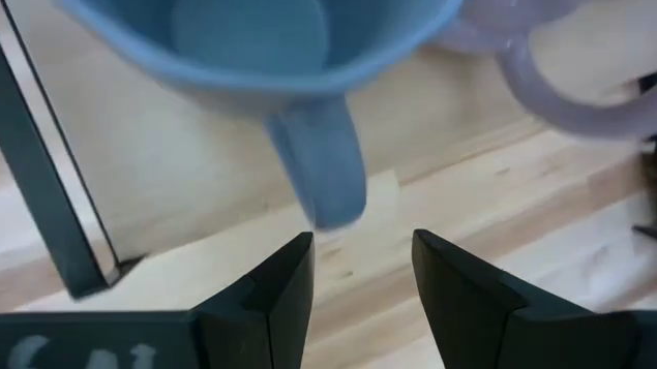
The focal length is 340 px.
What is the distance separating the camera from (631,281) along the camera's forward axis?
0.41m

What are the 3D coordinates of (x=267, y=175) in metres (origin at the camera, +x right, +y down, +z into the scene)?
(-0.028, -0.004, 0.153)

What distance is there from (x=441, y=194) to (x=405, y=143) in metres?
0.19

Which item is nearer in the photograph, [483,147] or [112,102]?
[112,102]

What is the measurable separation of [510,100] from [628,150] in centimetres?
33.4

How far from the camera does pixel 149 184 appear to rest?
0.465 ft

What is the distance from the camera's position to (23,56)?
129 millimetres

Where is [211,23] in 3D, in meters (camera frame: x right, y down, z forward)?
(-0.050, -0.069, 0.143)

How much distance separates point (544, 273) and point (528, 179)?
111 millimetres

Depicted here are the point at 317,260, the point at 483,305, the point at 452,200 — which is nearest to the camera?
the point at 483,305

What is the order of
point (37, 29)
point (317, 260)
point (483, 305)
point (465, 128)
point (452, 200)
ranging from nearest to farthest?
point (483, 305) → point (37, 29) → point (465, 128) → point (317, 260) → point (452, 200)

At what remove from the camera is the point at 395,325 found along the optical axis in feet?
1.10

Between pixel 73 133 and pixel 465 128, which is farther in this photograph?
pixel 465 128

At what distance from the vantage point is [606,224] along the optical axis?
391 millimetres

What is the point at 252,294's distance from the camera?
0.07 metres

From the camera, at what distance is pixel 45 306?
26.5 centimetres

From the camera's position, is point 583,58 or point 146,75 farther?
point 583,58

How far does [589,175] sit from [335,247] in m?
0.31

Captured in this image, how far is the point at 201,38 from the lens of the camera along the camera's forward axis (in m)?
0.14

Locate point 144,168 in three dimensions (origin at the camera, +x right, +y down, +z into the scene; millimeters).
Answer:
(-78, -6, 141)

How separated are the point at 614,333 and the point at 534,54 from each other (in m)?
0.19

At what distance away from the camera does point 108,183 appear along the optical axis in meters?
0.14

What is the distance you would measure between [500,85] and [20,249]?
356 mm
